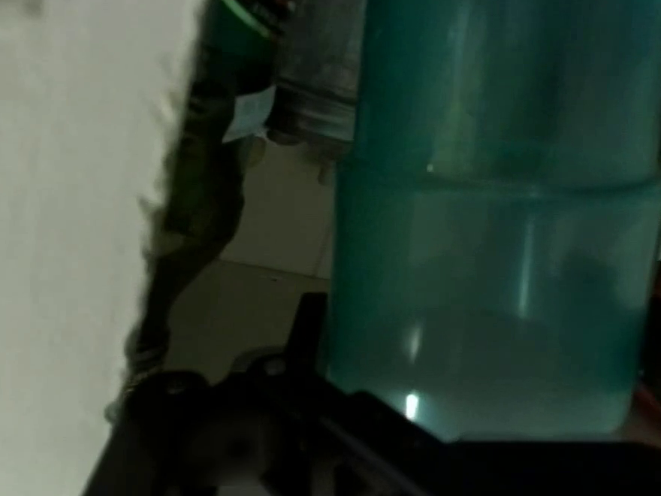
Give me the depth of the cupboard post located at (21, 243).
3.5 inches

Going by depth from the camera, is the spot at pixel (327, 164) the nearer one relative to the teal container located at (502, 243)? Reply YES or NO.
NO

Could you estimate how far the spot at pixel (21, 210) is from the camera?
3.4 inches

